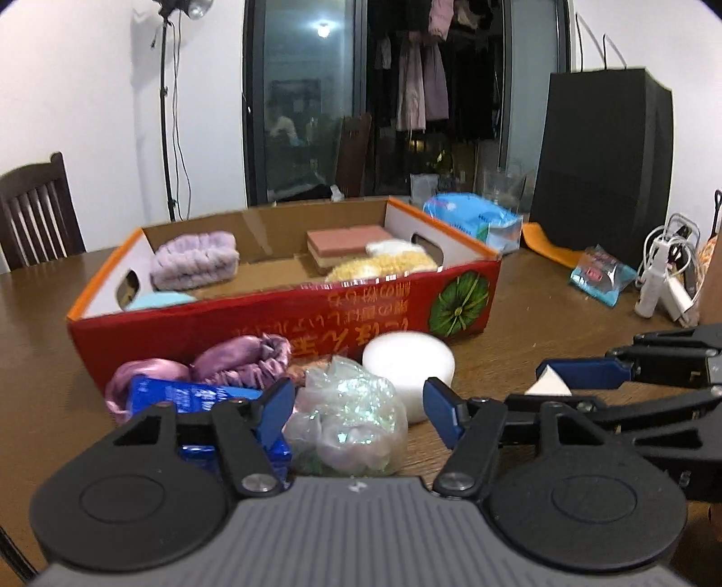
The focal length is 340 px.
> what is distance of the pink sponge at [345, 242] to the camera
38.0 centimetres
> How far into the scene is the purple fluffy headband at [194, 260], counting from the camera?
32.8 centimetres
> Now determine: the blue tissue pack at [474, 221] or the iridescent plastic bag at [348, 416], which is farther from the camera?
The blue tissue pack
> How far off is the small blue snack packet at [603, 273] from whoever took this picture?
34.8 centimetres
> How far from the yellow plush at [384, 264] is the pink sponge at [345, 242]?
12.0 centimetres
